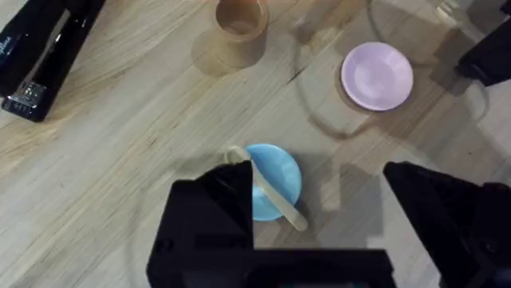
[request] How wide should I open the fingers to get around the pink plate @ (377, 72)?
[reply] about 0.079m
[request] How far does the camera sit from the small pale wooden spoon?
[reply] about 0.296m
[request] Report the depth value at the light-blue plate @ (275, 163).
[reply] about 0.306m
